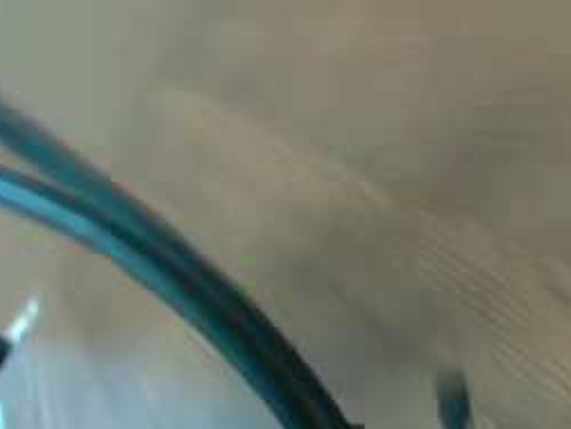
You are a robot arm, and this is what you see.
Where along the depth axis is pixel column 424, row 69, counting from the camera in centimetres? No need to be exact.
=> around 52 centimeters
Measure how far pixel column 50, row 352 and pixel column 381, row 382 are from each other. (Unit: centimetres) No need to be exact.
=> around 55 centimeters
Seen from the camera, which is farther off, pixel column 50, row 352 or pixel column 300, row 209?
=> pixel column 50, row 352
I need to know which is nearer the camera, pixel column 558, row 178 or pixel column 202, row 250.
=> pixel column 558, row 178
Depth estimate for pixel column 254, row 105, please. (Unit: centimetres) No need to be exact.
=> around 73 centimeters
